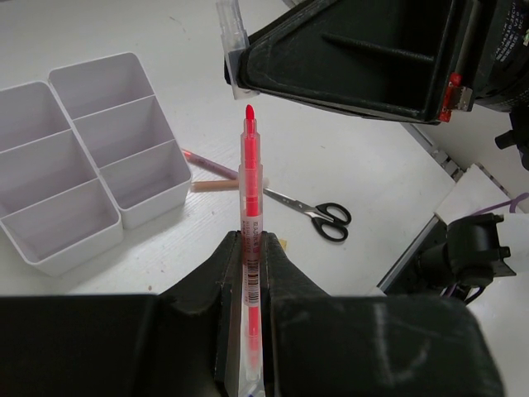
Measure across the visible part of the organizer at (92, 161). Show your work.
Physical size ~ 18.6 cm
Edge pixels: (41, 82), (117, 244)
Size in the image = sqrt((117 - 41)**2 + (244 - 82)**2) = 179 px
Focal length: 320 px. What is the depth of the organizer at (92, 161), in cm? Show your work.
Distance from the camera = focal length * physical size / size in the image = 320 * 18.6 / 179 = 33.3 cm
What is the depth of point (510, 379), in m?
0.495
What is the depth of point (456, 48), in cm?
12.8
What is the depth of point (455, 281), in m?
0.474
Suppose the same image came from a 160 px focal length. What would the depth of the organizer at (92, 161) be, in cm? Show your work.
Distance from the camera = focal length * physical size / size in the image = 160 * 18.6 / 179 = 16.6 cm
